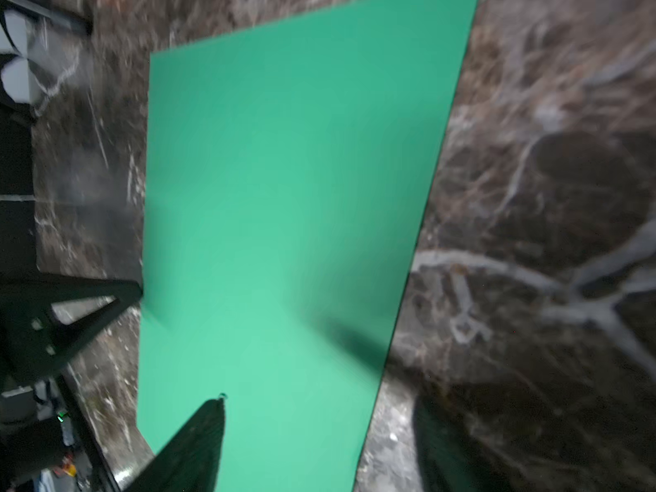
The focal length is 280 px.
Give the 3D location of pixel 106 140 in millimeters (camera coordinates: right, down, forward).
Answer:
(-205, -90, 246)

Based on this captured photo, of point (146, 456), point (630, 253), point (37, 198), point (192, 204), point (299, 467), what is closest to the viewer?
point (630, 253)

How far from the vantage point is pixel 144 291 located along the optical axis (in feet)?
0.714

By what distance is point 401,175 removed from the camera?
97 mm

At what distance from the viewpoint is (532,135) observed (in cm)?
7.7

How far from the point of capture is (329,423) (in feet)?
0.389

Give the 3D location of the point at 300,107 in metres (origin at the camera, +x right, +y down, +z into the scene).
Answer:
(-0.012, -0.055, 0.120)

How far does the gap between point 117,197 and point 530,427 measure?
0.996 ft

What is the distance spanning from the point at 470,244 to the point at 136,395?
29.2 cm

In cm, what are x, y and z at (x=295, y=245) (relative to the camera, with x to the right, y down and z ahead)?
(-1.5, 0.0, 12.5)

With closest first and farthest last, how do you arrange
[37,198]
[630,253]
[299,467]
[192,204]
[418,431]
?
1. [630,253]
2. [418,431]
3. [299,467]
4. [192,204]
5. [37,198]

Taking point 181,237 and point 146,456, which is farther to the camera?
point 146,456

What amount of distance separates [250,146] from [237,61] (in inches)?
1.61

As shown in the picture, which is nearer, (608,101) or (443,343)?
(608,101)

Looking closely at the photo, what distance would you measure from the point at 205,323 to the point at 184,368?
4.5 cm

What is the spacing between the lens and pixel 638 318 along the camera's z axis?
68 mm

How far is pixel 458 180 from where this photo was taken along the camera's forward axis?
8.7 cm

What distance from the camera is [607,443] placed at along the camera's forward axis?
0.071 m

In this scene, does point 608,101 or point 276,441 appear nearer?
point 608,101

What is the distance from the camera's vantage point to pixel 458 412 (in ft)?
0.295

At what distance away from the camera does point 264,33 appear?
129 mm

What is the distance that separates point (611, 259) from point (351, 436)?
0.100 m

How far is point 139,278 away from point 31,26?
45.5 centimetres
